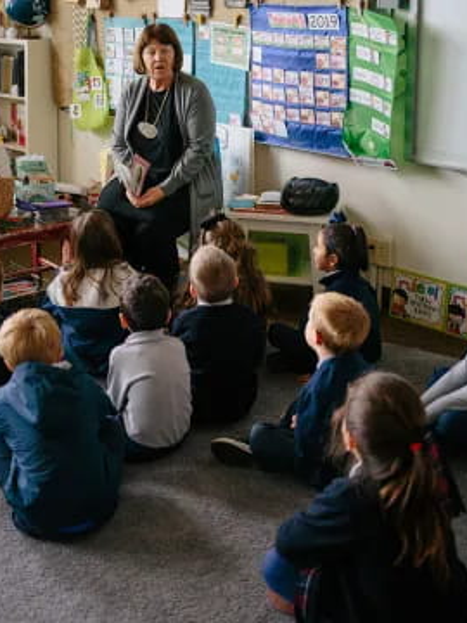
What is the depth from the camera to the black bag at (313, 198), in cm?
470.7
